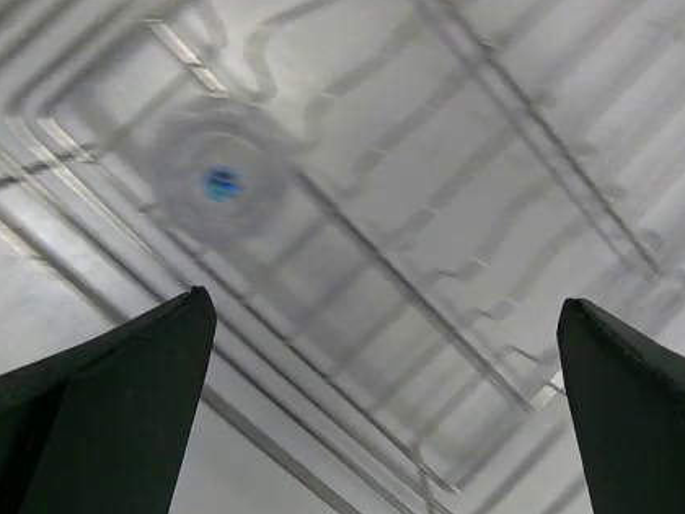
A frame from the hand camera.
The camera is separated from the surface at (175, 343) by 5.2 in.
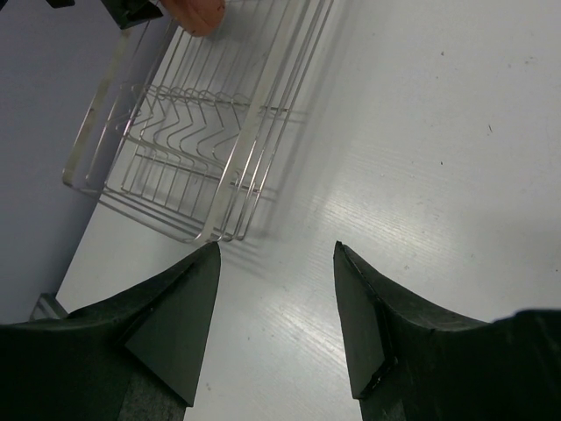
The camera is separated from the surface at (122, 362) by 2.6 in.
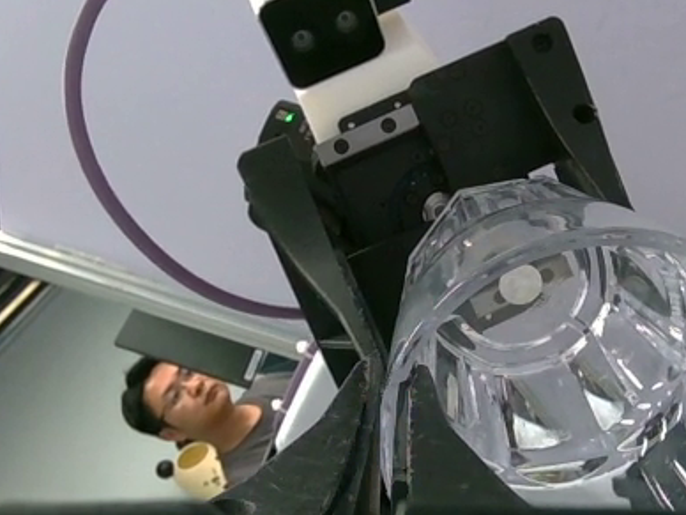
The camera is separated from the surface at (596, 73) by 24.7 in.
